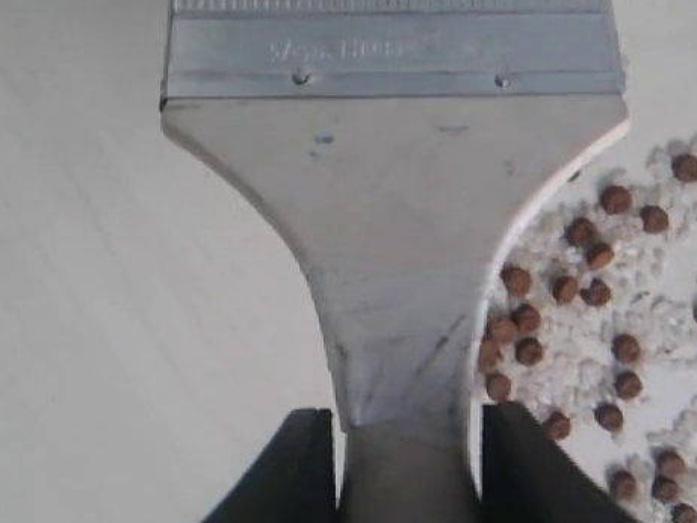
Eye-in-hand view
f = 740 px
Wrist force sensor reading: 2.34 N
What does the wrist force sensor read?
2.34 N
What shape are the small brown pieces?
Roughly round
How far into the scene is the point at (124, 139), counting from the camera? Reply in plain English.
The point at (124, 139) sits 18.3 cm from the camera.
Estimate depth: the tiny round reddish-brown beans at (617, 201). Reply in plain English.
From where the picture was taken, the tiny round reddish-brown beans at (617, 201) are about 19.5 cm away.
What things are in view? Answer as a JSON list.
["scraper or brush-like tool", "small reddish-brown pieces", "small white grains", "white surface", "black gripper fingers"]
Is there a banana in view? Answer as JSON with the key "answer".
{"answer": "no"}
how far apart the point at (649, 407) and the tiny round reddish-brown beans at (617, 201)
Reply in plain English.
Taking depth into account, the point at (649, 407) and the tiny round reddish-brown beans at (617, 201) are 6.2 cm apart.
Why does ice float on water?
Ice floats because it is less dense than liquid water.
